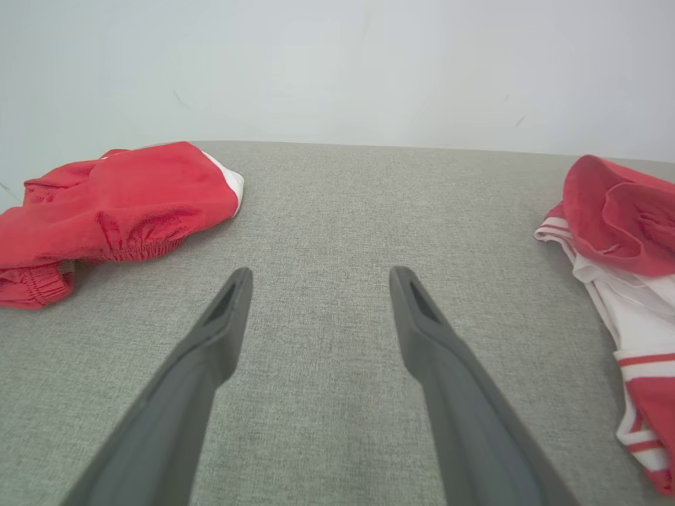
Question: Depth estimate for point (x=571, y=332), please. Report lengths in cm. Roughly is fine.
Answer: 20

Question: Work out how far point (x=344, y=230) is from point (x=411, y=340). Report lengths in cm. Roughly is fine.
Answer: 18

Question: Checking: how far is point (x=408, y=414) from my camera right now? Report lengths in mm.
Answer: 163

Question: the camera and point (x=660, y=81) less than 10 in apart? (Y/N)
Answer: N

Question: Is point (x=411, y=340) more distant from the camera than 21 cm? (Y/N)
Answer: N

